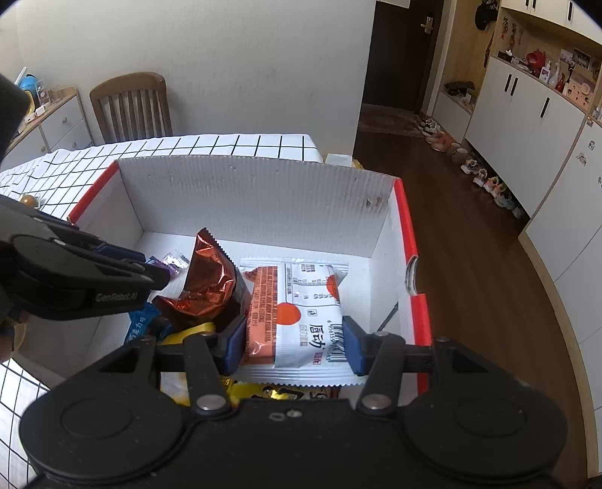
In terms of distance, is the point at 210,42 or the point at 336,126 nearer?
the point at 210,42

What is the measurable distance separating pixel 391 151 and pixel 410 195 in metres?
0.535

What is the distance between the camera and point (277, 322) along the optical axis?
133 mm

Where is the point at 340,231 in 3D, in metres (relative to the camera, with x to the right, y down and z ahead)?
(0.044, -0.025, 0.273)

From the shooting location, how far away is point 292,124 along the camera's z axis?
43.80 inches

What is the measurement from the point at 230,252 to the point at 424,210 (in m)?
1.506

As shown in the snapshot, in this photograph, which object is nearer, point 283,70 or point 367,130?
point 283,70

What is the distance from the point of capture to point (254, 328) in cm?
13.0

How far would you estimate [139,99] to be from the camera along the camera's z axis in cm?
90.9

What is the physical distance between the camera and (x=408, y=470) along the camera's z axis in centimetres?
3.6

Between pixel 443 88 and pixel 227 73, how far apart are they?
2260 millimetres

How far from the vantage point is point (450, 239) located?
1.378 m

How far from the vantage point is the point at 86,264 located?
0.329ft

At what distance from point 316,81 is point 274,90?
17.6 centimetres

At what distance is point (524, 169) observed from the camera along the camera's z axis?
4.155 ft

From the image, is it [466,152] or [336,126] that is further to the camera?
[466,152]

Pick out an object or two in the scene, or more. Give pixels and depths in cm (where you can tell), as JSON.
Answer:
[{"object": "wooden chair", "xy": [130, 107], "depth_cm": 93.8}, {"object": "white cardboard box", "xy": [256, 196], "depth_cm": 25.4}, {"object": "white-and-orange snack pack", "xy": [301, 312], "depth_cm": 13.9}, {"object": "crumpled copper foil bag", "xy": [207, 278], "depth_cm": 20.5}, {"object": "small wrapped sweet", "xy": [28, 199]}]

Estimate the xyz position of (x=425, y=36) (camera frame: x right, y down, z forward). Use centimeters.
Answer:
(122.8, -207.9, 181.4)
